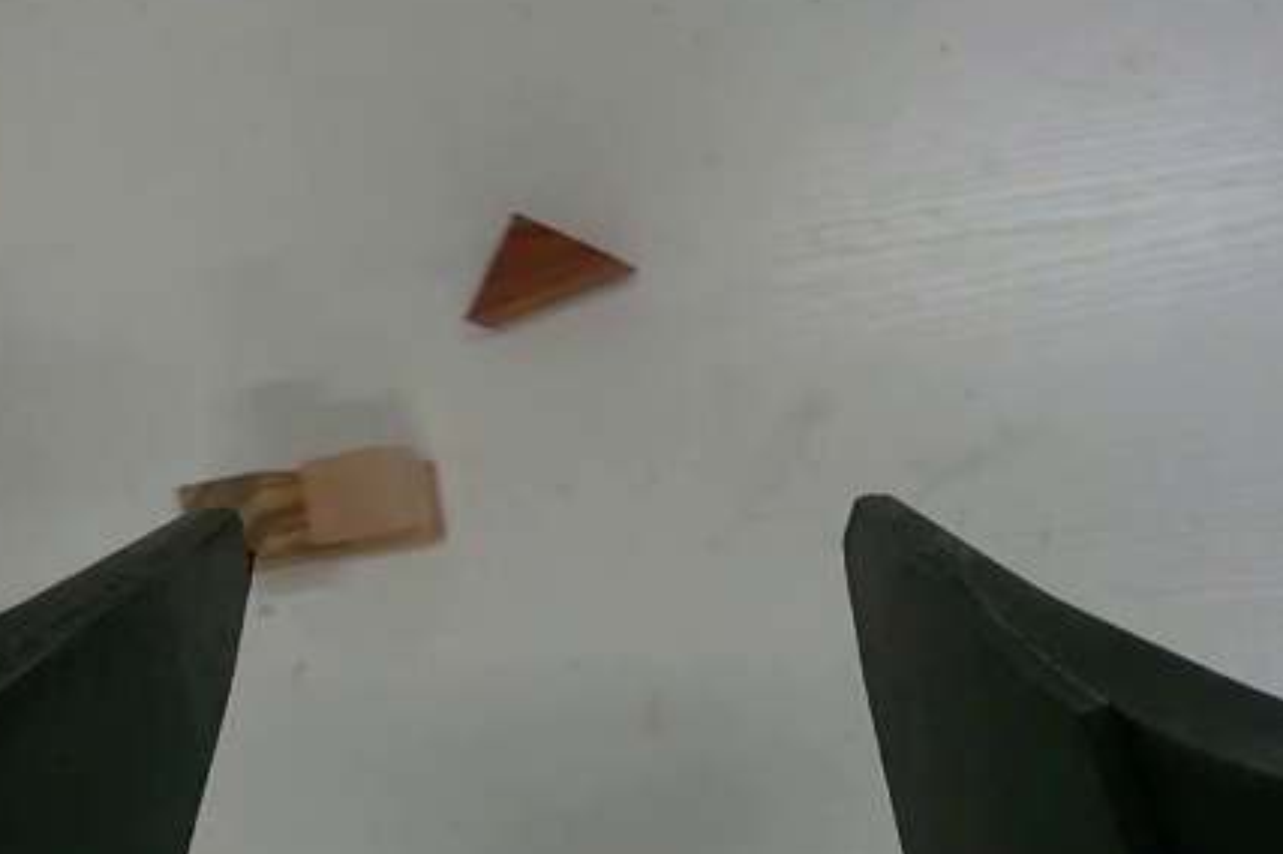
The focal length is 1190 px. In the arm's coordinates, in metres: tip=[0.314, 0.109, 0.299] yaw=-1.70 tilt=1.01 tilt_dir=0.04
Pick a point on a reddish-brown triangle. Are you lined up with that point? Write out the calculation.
Reddish-brown triangle: at (542, 266)
Going straight down, the gripper lands at: (773, 513)
Gap right in the picture ≈ -0.072 m
Gap up in the picture ≈ 0.084 m
Picture right, in the arm's axes = (cos(yaw), sin(yaw)) = (cos(-1.70), sin(-1.70)) = (-0.129, -0.992)
Picture up, in the arm's axes = (-sin(yaw), cos(yaw)) = (0.992, -0.129)
Move = gap right * picture right + gap up * picture up = -0.072 * (-0.129, -0.992) + 0.084 * (0.992, -0.129) = (0.093, 0.061) m
Target = tip + move = (0.314, 0.109) + (0.093, 0.061) = (0.407, 0.170) m
Length of the move = sqrt(0.093^2 + 0.061^2) = 0.111 m
Lined up (within 0.02 m)? 0.111 >= 0.02, so no
